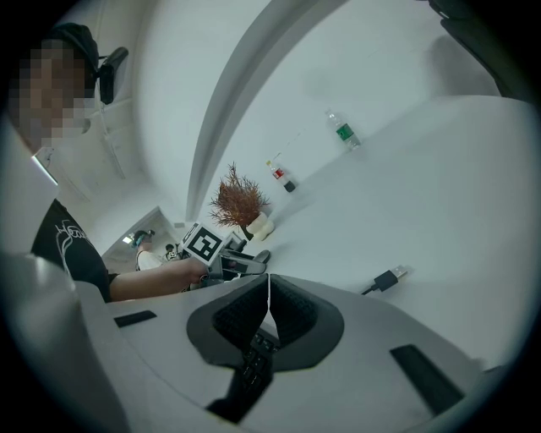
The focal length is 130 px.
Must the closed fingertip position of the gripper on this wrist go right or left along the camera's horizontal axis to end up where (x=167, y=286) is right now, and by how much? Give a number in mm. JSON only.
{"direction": "left", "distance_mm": 214}

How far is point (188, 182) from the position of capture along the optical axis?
121.6cm

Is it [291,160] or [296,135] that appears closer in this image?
[296,135]

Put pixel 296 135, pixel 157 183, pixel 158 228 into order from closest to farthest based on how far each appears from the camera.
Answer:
pixel 296 135
pixel 157 183
pixel 158 228

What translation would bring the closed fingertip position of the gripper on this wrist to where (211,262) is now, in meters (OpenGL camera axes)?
(-0.106, -0.040, -0.123)

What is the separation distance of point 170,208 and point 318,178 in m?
2.767

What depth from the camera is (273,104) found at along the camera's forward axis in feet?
1.860

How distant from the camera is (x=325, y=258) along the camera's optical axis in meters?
0.192

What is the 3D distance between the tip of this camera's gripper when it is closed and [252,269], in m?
0.186

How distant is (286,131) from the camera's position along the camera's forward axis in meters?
0.640

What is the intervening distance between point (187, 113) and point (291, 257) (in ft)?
3.595

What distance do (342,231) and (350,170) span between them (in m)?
0.276

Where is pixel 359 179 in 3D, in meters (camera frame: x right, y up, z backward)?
(0.232, 0.091, -0.284)

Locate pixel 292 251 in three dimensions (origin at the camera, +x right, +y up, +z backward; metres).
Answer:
(0.052, -0.082, -0.278)

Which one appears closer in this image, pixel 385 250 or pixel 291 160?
pixel 385 250

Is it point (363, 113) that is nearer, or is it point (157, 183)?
point (363, 113)

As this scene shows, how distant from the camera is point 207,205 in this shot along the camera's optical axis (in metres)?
1.681

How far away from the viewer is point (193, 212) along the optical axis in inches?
82.64

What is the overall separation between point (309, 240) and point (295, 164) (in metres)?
0.610

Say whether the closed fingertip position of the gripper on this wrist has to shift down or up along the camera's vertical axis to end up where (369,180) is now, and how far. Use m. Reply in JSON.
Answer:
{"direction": "up", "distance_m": 0.132}

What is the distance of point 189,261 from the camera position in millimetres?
240

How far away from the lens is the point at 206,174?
1242 millimetres

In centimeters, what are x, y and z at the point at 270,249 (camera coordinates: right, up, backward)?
(0.4, -10.4, -37.0)

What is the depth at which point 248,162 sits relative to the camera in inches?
35.59

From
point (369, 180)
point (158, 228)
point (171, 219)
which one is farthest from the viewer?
point (158, 228)

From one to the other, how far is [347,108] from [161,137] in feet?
5.286

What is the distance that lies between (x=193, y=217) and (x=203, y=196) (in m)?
0.961
